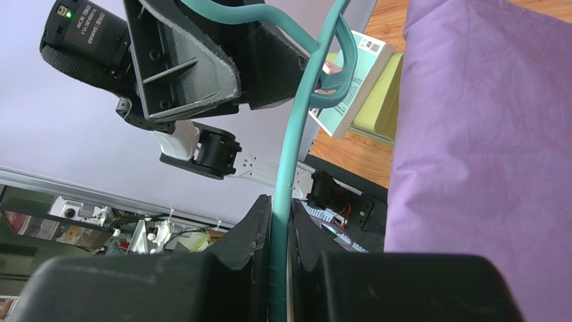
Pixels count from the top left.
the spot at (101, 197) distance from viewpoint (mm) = 847
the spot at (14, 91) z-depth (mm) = 692
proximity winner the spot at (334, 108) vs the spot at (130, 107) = spot at (130, 107)
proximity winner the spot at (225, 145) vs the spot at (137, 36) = spot at (137, 36)
